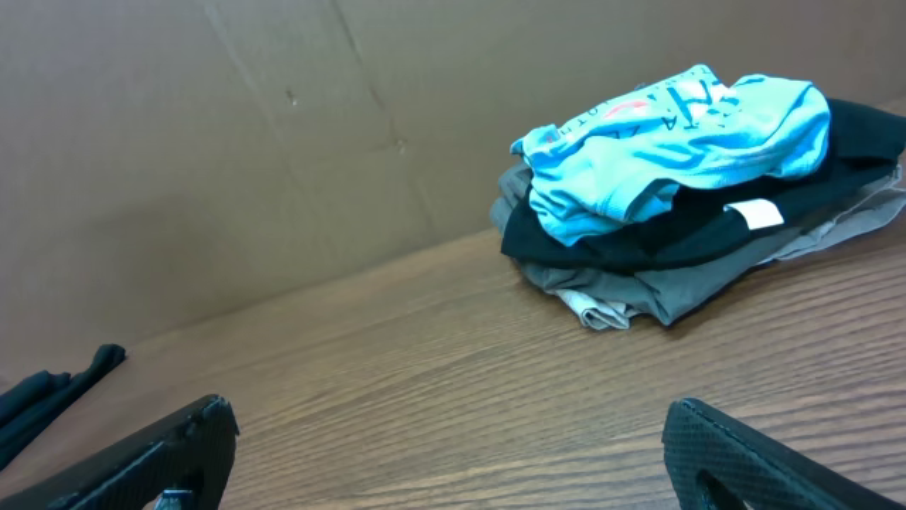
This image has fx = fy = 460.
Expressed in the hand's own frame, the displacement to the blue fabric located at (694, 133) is 0.186 meters right, 0.009 meters up and 0.286 meters forward.
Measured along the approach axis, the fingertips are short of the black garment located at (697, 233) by 0.251 meters.
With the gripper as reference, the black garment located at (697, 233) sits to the right.
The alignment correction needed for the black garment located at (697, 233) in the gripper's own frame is 0.187 meters right and 0.059 meters down.
